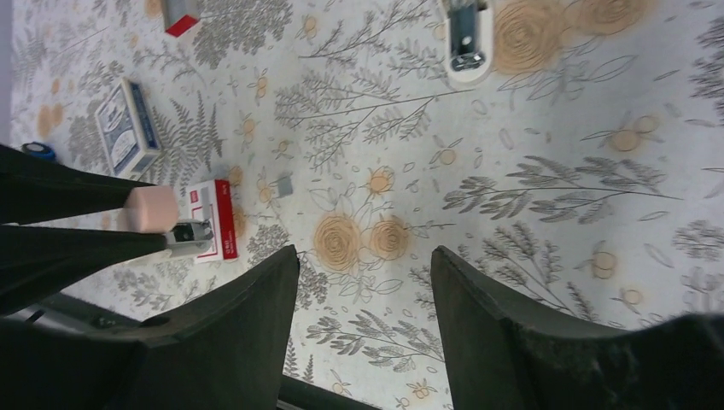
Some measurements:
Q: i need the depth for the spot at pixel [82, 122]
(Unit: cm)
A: 45.1 cm
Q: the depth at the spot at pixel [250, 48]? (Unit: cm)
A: 30.6 cm
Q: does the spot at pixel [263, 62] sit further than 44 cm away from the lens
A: no
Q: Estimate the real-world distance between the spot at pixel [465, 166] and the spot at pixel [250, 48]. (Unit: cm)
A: 20.9 cm
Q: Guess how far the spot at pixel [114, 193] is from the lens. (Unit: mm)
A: 177 mm
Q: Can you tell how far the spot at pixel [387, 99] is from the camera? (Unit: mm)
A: 244 mm
